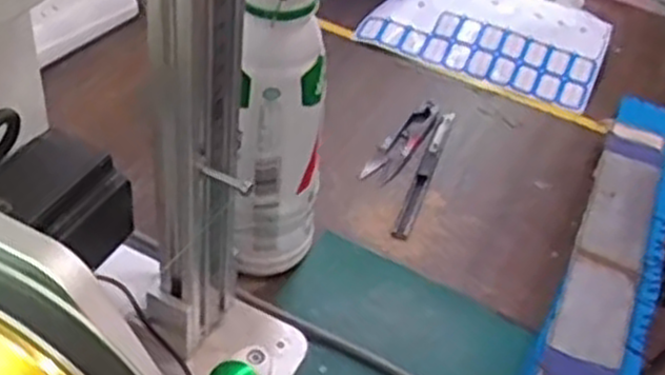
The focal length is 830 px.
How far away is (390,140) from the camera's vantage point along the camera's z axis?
2.020 ft

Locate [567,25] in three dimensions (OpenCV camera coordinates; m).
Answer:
(0.197, -0.135, 0.716)

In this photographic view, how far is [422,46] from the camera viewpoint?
706 mm

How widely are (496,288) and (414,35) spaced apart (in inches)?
10.41

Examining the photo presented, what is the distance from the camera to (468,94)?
675 millimetres

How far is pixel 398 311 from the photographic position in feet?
1.66

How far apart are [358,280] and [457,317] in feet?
0.21

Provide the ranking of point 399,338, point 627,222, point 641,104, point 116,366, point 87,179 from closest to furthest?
1. point 116,366
2. point 87,179
3. point 399,338
4. point 627,222
5. point 641,104

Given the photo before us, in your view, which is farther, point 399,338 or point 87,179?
point 399,338

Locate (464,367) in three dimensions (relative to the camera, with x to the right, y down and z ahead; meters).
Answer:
(0.076, 0.103, 0.479)

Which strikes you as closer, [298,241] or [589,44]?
[298,241]

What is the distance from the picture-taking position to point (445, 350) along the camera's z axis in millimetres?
486

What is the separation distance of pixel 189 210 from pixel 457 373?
0.20 metres

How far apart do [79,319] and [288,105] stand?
219 mm

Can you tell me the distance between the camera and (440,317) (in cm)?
50.3

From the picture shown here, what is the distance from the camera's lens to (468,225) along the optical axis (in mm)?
565

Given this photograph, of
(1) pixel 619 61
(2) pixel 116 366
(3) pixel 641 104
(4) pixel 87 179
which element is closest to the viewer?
(2) pixel 116 366

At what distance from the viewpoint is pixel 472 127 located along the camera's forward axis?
2.117 feet

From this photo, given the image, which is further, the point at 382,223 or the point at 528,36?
the point at 528,36

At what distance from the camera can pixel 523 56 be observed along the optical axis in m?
0.70

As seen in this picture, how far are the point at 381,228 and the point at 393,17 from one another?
241mm

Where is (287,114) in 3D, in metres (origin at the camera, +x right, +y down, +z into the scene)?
(-0.023, -0.038, 0.431)

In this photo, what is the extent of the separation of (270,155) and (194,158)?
92mm
